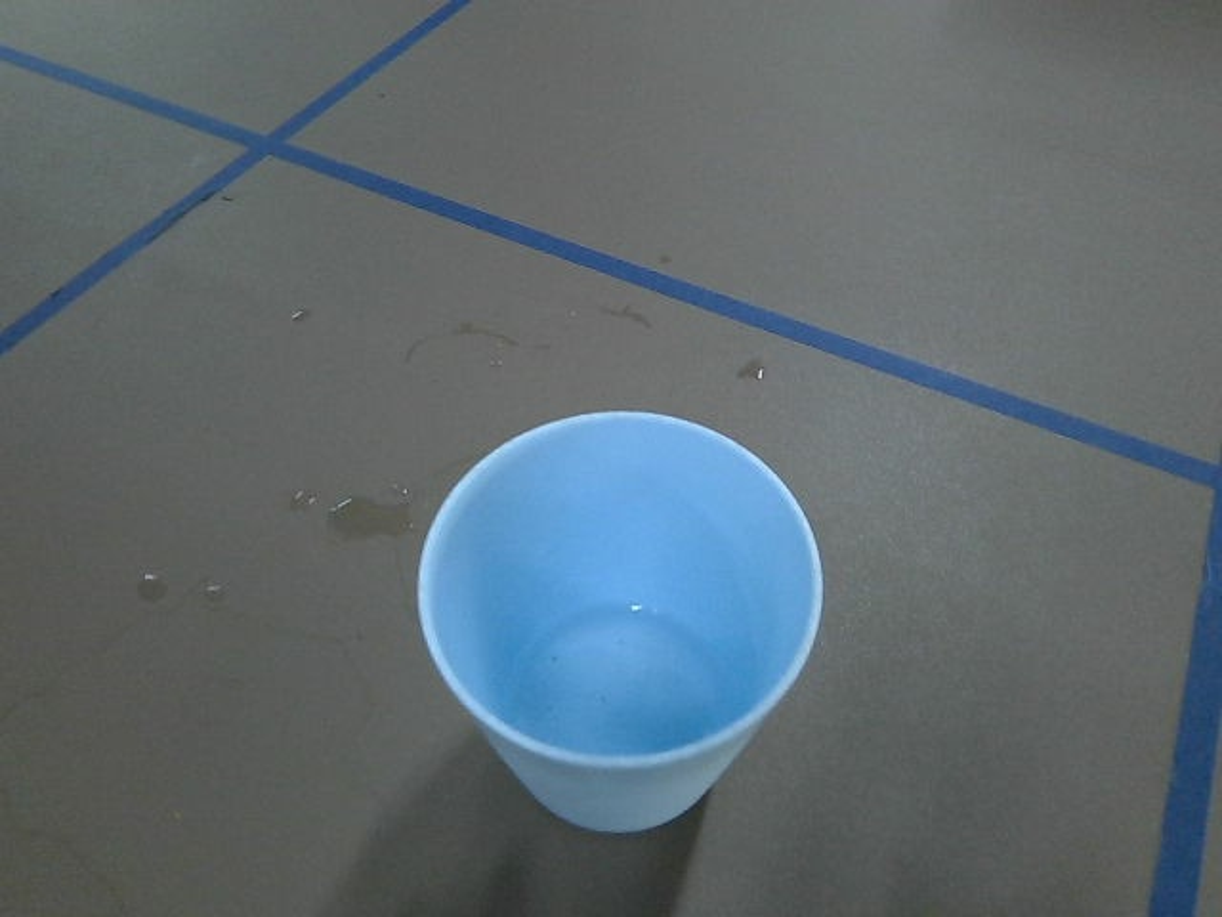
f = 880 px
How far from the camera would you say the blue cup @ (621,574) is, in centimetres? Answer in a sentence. In this image, the depth of the blue cup @ (621,574) is roughly 23.0cm.
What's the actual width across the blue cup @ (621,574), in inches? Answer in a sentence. Width-wise, the blue cup @ (621,574) comes in at 3.2in.
